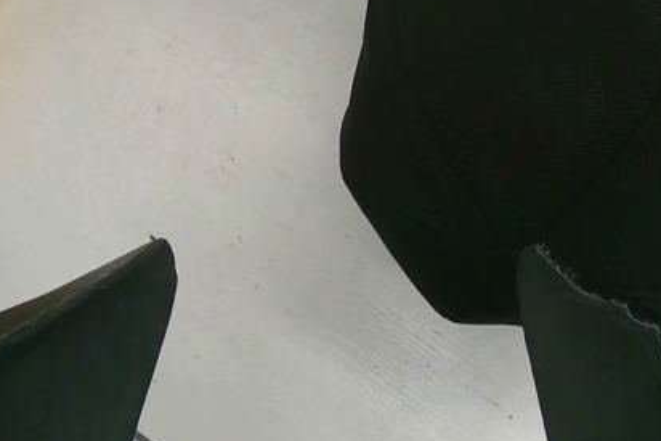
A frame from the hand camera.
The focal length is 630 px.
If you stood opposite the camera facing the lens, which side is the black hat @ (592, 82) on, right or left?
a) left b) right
a) left
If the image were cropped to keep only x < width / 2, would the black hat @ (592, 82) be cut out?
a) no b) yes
b) yes
